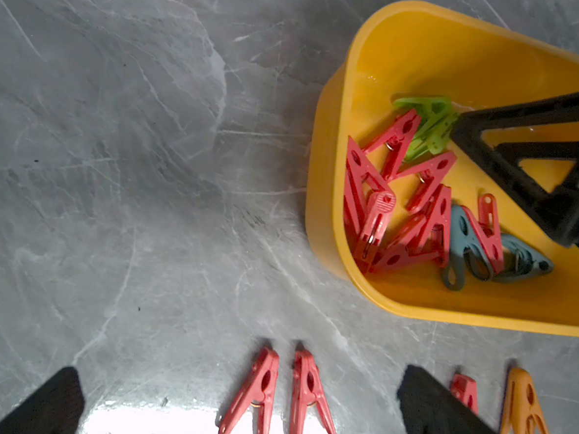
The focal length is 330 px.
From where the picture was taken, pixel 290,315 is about 23 centimetres away.
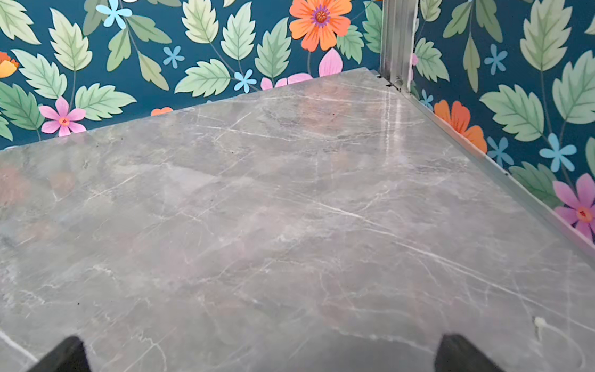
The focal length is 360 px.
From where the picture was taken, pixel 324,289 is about 26 centimetres away.
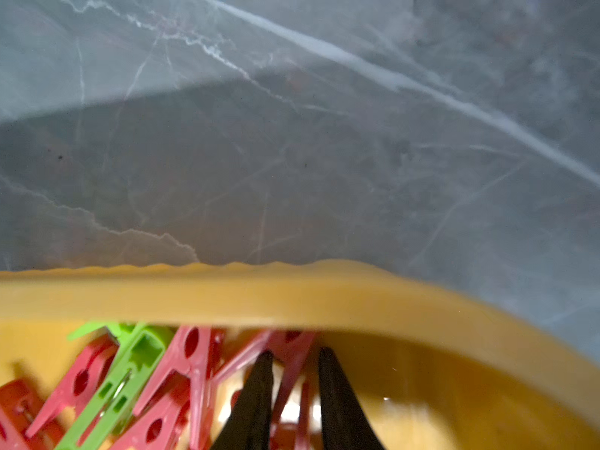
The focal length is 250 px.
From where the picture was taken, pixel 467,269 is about 9 centimetres away.
